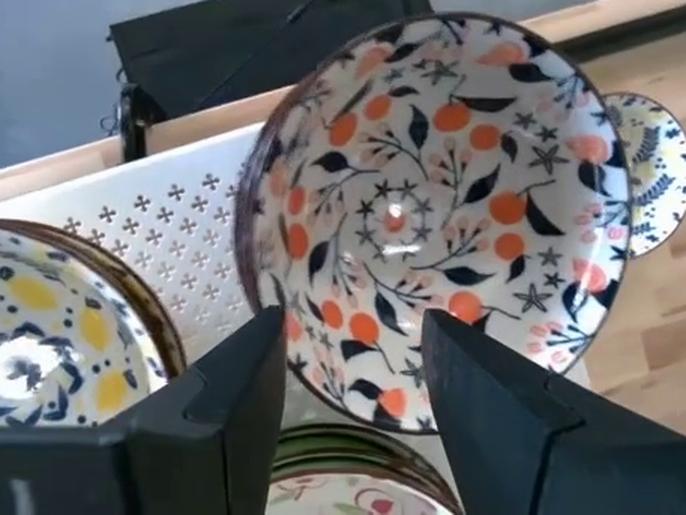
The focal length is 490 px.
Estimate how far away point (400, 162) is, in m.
0.179
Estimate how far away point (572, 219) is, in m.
0.169
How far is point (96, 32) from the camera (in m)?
1.085
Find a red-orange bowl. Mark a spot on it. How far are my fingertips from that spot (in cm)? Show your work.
Where the fingertips would meet: at (365, 333), depth ≈ 11.0 cm
Red-orange bowl: at (437, 216), depth ≈ 18.6 cm
Forward = object depth - fingertip depth = 18.6 - 11.0 = 7.6 cm
Right of the fingertips ≈ 3.5 cm
Down from the fingertips ≈ -3.1 cm
Total distance = sqrt(forward^2 + right^2 + down^2) = sqrt(7.6^2 + 3.5^2 + (-3.1)^2) = 8.9 cm
